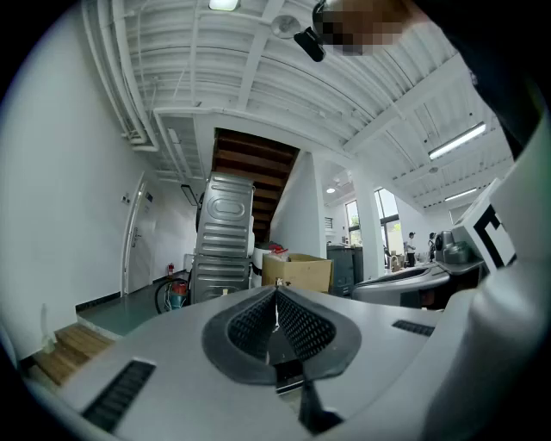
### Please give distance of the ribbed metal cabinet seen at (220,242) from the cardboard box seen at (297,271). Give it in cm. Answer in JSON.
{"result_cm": 71.5}

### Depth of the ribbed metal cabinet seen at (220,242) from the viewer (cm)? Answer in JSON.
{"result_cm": 111.1}

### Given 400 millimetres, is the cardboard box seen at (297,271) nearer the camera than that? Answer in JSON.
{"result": false}

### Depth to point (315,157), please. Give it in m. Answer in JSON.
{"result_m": 1.792}

